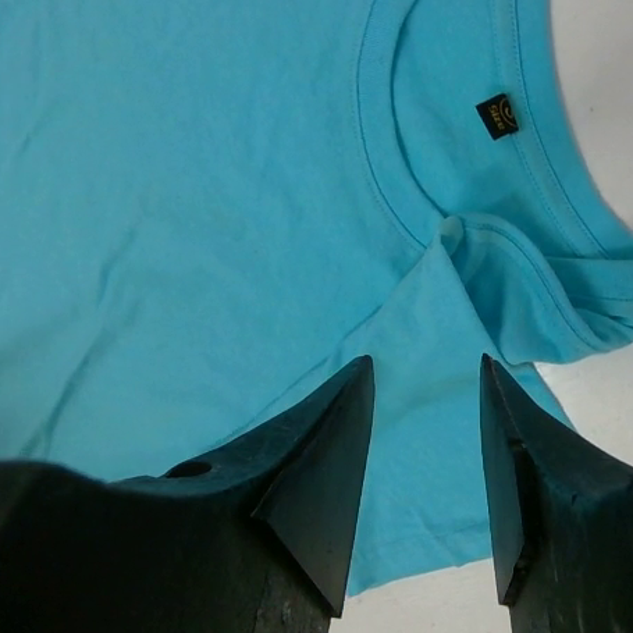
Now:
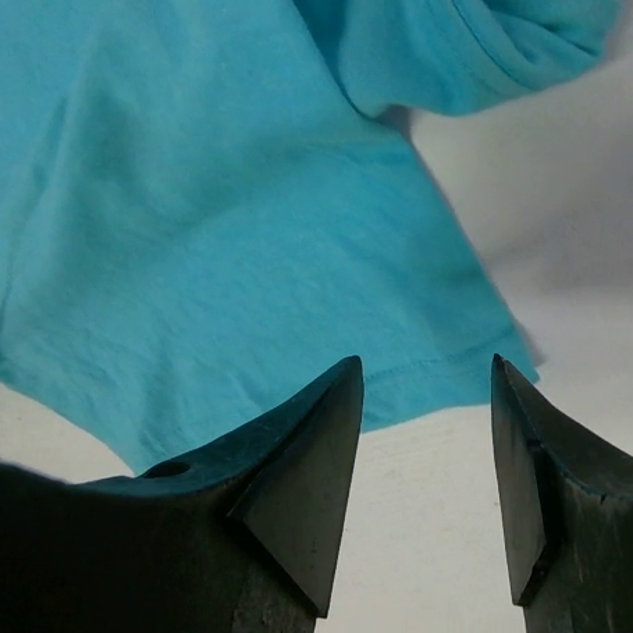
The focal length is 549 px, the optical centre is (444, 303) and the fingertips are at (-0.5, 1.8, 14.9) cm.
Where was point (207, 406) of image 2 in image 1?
[395, 532]
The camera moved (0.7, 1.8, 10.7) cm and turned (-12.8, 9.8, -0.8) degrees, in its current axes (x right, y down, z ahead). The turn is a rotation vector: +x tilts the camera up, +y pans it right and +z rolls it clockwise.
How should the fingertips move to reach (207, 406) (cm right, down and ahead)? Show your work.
Same point in image 1: (395, 532)
Lens distortion: small
Corrected for the turn = (395, 532) rotated by (12.8, -9.8, 0.8) degrees = (302, 401)
Disparity in x = 302 - 207 = 95 px
Pixels from centre = 302 - 444 = -142 px
Depth = (focal length × move right - pixels from centre × move ahead) / disparity = (549 × 0.7 - (-142) × 10.7) / 95 = (384.3 - (-1519.4)) / 95 = 1903.7 / 95 = 20.0 cm
Right of the camera = (x - centre x) × depth / focal length = (207 - 444) × 20.0 / 549 = -8.6 cm
Down from the camera = (y - centre y) × depth / focal length = (406 - 303) × 20.0 / 549 = 3.8 cm
Offset = (right, down, depth) - fingertips = (-8.6, 3.8, 20.0) - (-0.5, 1.8, 14.9) = (-8.1, 2.0, 5.1) cm
Between the fingers? no
